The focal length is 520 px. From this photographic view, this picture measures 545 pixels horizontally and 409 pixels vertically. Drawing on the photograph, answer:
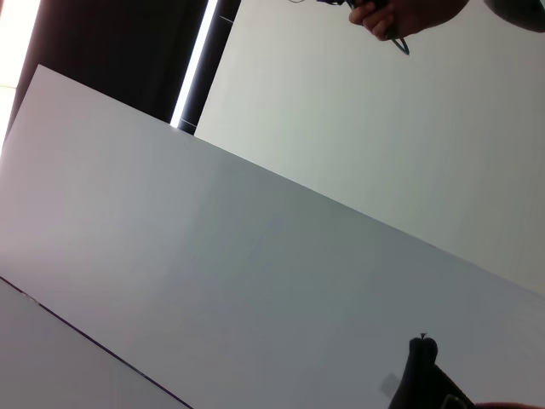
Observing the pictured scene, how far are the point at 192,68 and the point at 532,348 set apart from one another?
7.209ft

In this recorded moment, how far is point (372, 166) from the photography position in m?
1.808

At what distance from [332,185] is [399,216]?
25.9cm

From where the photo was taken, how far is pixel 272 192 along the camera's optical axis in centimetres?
78.5

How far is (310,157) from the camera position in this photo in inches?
74.48

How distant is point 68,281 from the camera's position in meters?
0.887

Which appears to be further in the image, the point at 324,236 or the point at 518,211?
the point at 518,211

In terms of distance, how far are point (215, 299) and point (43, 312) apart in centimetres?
31.2

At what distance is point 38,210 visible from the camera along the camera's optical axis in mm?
921

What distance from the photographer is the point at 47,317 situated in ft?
2.880

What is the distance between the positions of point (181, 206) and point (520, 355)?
0.523 meters

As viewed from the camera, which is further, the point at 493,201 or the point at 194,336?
the point at 493,201

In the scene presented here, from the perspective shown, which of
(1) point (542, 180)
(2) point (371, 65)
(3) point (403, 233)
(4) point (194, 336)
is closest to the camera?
(3) point (403, 233)

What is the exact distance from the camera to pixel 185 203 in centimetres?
83.2

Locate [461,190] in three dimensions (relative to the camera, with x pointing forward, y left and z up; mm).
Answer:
(1699, -632, 53)

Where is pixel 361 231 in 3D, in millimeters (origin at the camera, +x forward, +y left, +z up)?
(736, -134, -35)

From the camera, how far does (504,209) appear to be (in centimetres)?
165.1

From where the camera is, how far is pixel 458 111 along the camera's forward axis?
1.717 m

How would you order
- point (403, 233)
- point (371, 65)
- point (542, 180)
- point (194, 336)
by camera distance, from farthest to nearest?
point (371, 65)
point (542, 180)
point (194, 336)
point (403, 233)

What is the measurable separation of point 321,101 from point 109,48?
1218mm

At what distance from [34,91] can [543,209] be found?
4.744 ft

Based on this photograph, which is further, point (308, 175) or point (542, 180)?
point (308, 175)

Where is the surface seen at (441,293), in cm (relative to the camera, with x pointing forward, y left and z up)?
(69.5, -23.2, -11.6)
